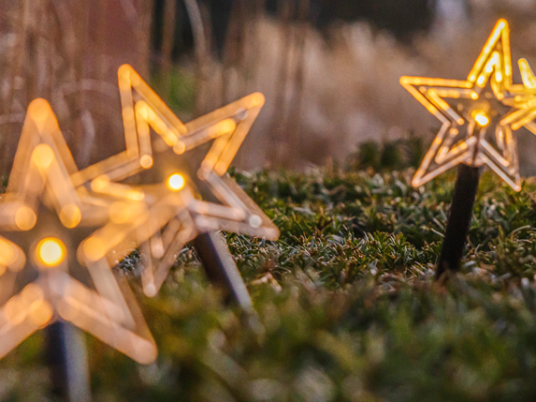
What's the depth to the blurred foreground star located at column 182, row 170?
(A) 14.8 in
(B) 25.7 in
(A)
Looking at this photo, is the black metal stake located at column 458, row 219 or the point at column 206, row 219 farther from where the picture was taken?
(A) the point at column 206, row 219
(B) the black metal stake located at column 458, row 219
(B)
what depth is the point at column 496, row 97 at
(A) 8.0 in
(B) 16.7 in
(B)
